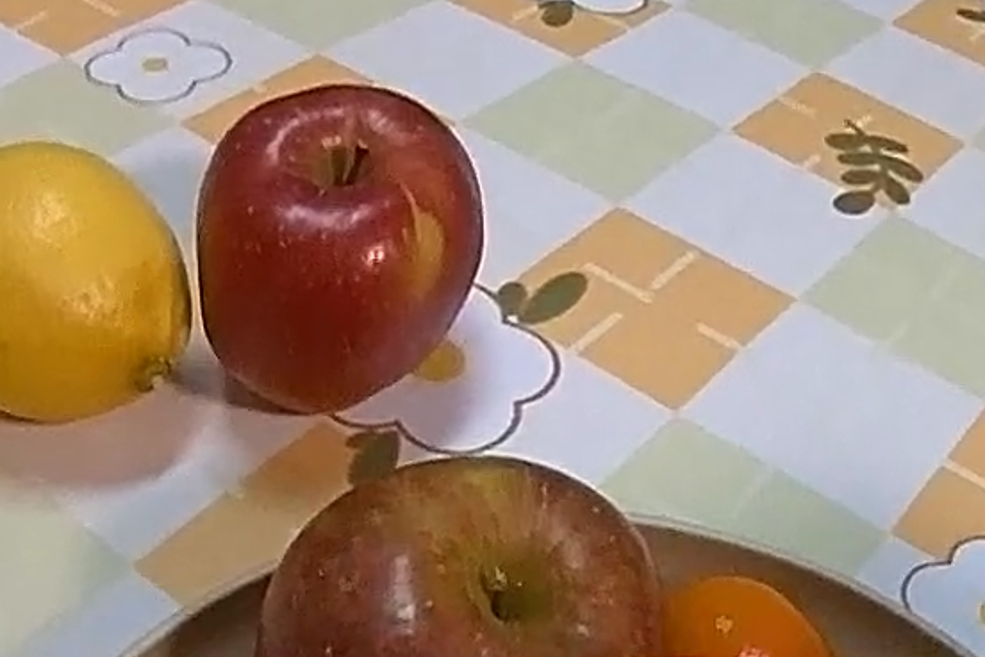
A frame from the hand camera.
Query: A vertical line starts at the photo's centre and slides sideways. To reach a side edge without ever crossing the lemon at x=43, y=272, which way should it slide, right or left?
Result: Right
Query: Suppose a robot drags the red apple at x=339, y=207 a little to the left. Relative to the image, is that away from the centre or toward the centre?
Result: Away from the centre
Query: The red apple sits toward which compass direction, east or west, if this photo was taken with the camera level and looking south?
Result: East
